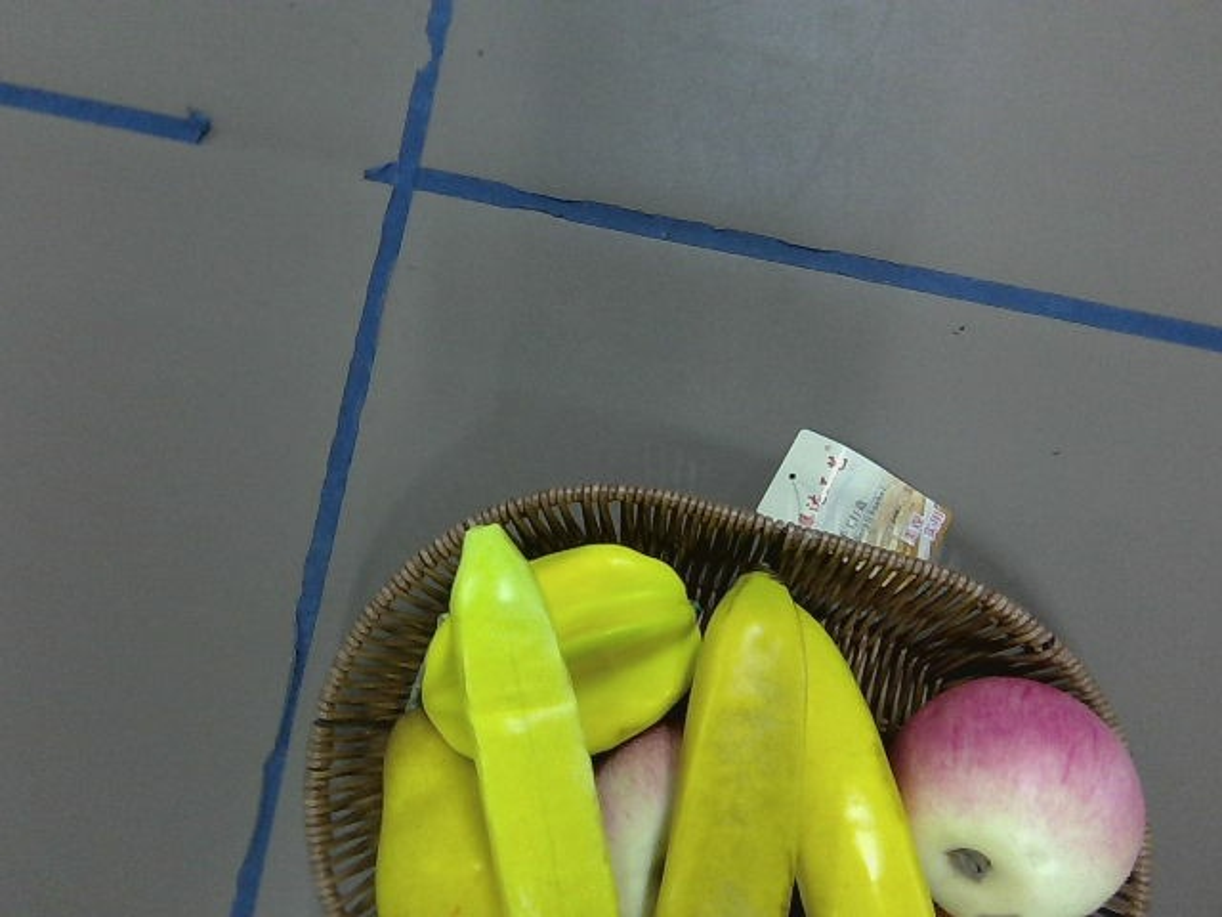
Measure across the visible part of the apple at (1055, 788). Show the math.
True size ≈ 7.6 cm
Edges: (914, 832), (1133, 765)
Size in the image = sqrt((1133 - 914)^2 + (832 - 765)^2) = 229 px
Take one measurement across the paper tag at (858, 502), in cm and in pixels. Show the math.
True size ≈ 7.2 cm
Edges: (780, 469), (941, 538)
Size in the image = sqrt((941 - 780)^2 + (538 - 469)^2) = 175 px
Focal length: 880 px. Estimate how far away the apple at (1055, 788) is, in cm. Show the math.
Depth = focal length * true size / size in the image = 880 * 7.6 / 229 = 29.2 cm
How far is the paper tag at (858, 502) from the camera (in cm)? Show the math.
Depth = focal length * true size / size in the image = 880 * 7.2 / 175 = 36.2 cm
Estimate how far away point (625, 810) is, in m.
0.30
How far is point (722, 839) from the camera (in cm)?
26.3
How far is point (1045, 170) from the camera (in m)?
0.37
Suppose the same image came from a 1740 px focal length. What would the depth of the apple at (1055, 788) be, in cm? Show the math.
Depth = focal length * true size / size in the image = 1740 * 7.6 / 229 = 57.7 cm
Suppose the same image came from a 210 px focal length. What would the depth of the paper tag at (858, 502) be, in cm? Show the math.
Depth = focal length * true size / size in the image = 210 * 7.2 / 175 = 8.6 cm
